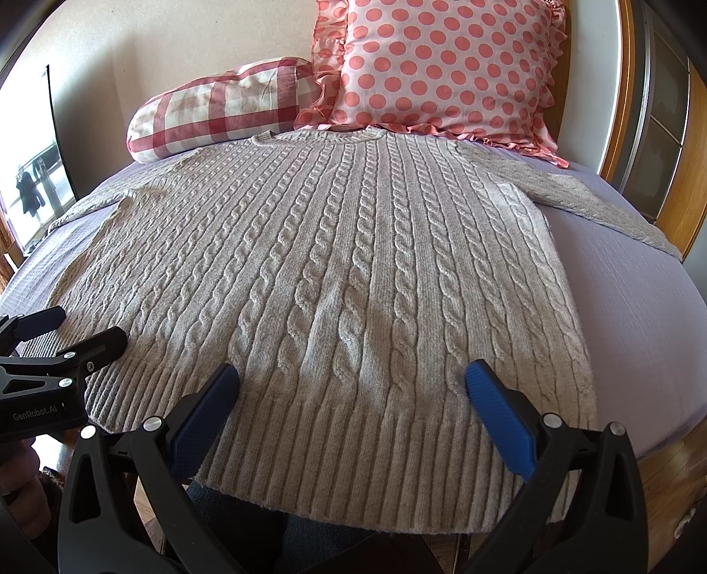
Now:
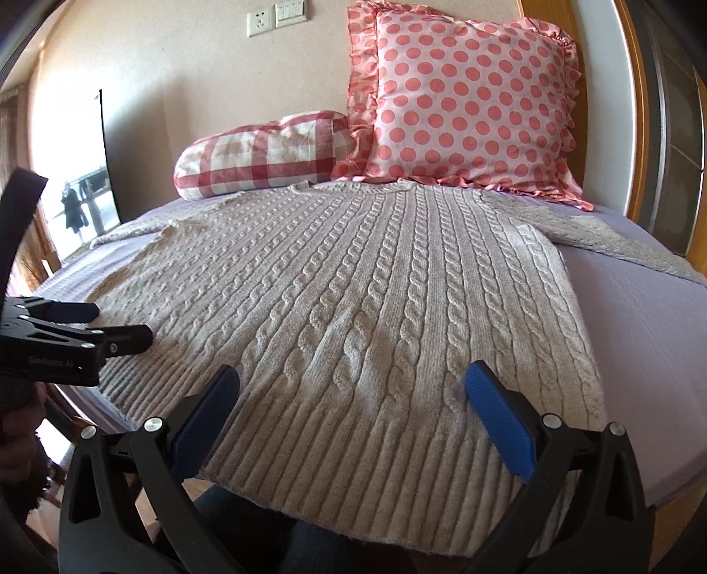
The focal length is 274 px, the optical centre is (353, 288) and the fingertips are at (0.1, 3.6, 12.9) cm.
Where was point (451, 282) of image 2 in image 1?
[439, 248]
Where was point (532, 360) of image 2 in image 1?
[526, 337]
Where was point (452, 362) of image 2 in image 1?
[451, 343]
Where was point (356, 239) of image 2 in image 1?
[331, 197]
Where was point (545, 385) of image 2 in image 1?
[539, 362]
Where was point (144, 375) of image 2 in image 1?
[128, 387]
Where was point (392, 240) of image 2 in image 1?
[370, 197]
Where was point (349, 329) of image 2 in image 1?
[341, 310]
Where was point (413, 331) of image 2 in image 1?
[408, 308]
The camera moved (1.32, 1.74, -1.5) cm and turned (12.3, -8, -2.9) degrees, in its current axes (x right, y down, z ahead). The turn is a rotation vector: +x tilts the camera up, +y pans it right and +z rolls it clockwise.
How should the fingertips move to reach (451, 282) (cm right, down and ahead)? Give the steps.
Match in image 1: (439, 248)
Lens distortion: small
Without the rotation = (439, 248) rotated by (-12.3, 8, 2.9) degrees = (483, 312)
Parallax in x = 483 - 451 = 32 px
Pixels from centre = 483 - 353 = 130 px
Depth = (focal length × move right - pixels from centre × move ahead) / parallax = (274 × 1.32 - 130 × (-1.5)) / 32 = (361.68 - (-195)) / 32 = 556.68 / 32 = 17.4 cm
Right of the camera ≈ 6.5 cm
Down from the camera ≈ -0.4 cm
From the fingertips = (right, down, depth) - fingertips = (6.5, -0.4, 17.4) - (0.1, 3.6, 12.9) = (6.4, -4.0, 4.5) cm
Between the fingers? no
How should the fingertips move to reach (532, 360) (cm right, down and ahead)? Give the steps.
Match in image 1: (526, 337)
Lens distortion: large, but it mostly cancels out here
Without the rotation = (526, 337) rotated by (-12.3, 8, 2.9) degrees = (596, 423)
Parallax in x = 596 - 532 = 64 px
Pixels from centre = 596 - 353 = 243 px
Depth = (focal length × move right - pixels from centre × move ahead) / parallax = (274 × 1.32 - 243 × (-1.5)) / 64 = (361.68 - (-364.5)) / 64 = 726.18 / 64 = 11.3 cm
Right of the camera ≈ 9.0 cm
Down from the camera ≈ 3.6 cm
From the fingertips = (right, down, depth) - fingertips = (9.0, 3.6, 11.3) - (0.1, 3.6, 12.9) = (8.9, 0.0, -1.6) cm
Between the fingers? no
